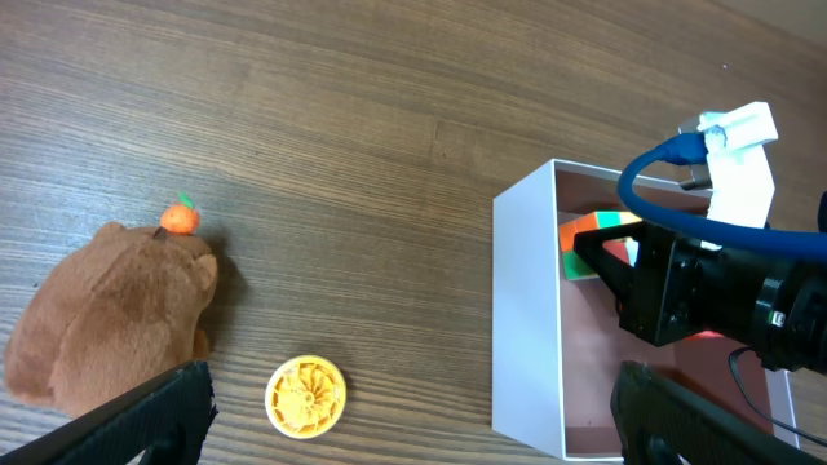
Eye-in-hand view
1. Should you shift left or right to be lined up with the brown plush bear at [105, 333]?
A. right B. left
B
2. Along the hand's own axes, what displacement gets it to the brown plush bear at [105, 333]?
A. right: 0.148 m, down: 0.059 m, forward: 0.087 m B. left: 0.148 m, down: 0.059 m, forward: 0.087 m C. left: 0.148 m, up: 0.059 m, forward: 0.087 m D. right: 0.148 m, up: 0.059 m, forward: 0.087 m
B
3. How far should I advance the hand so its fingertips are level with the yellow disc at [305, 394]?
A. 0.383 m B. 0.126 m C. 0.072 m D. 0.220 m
B
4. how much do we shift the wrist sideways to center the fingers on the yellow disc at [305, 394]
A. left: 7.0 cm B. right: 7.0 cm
A
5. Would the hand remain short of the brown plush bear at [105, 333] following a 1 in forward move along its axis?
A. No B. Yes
B
